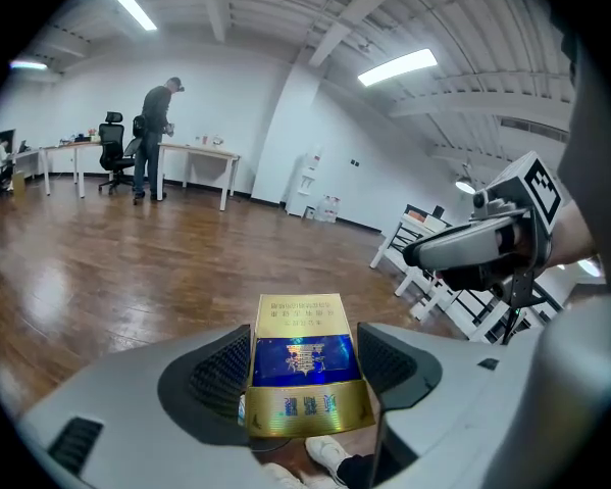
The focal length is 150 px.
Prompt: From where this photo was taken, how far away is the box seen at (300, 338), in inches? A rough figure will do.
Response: 3in

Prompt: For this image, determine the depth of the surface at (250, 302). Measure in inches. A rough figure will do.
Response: 34in

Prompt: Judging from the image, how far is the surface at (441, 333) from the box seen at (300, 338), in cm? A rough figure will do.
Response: 183cm

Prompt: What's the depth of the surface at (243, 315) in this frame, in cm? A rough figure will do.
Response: 77cm

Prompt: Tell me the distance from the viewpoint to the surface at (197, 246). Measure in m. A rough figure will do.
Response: 1.13m

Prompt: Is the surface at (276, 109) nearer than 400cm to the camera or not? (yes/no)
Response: Yes

